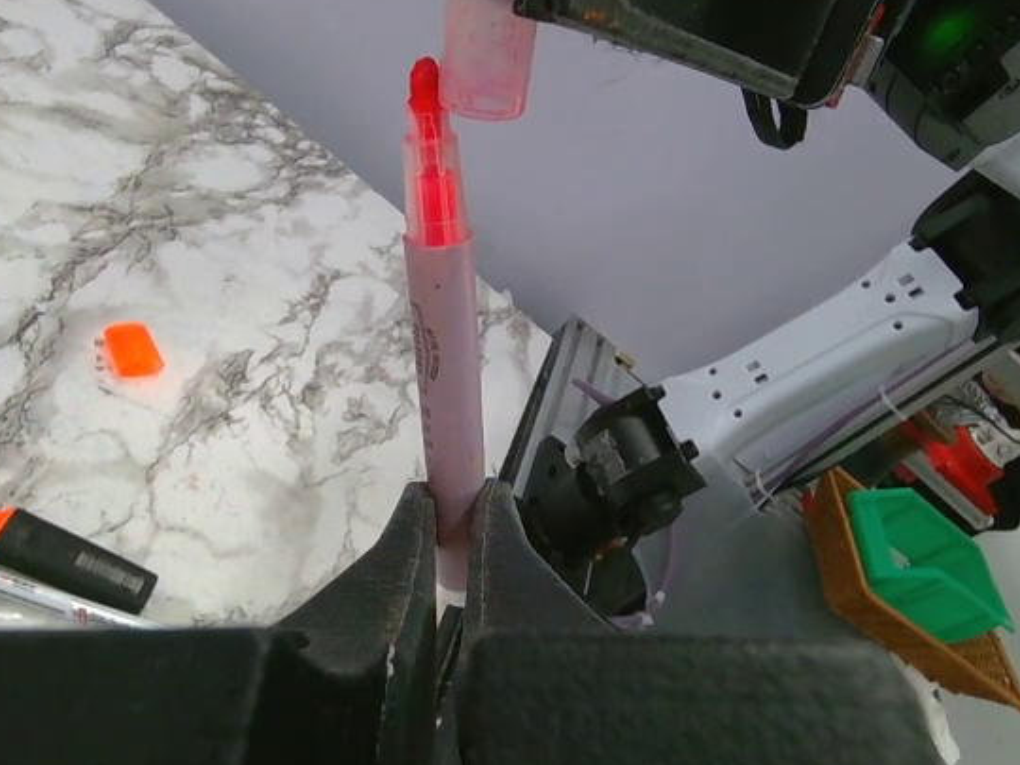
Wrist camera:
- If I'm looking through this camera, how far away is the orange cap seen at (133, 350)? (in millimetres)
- I'd estimate 449mm.
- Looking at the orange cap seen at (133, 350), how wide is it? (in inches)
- I'd estimate 1.1in.
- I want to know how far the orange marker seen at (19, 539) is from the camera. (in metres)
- 0.341m from the camera.
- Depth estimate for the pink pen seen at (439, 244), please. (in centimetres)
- Its depth is about 11.5cm.
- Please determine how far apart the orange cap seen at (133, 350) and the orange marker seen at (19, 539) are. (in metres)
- approx 0.144m
